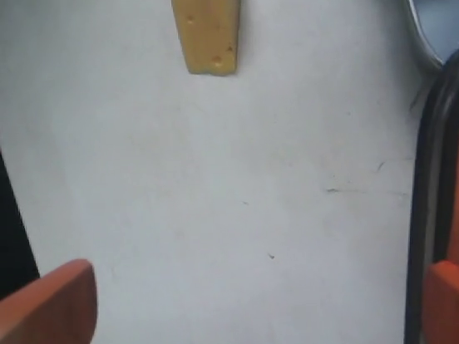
Looking at this photo, what's the depth of the cheese (mm)?
=> 250 mm
Find the gripper displacement, left-right and up-down in the camera view, that aligns it with the cheese. (in mm)
=> left 33 mm; up 69 mm
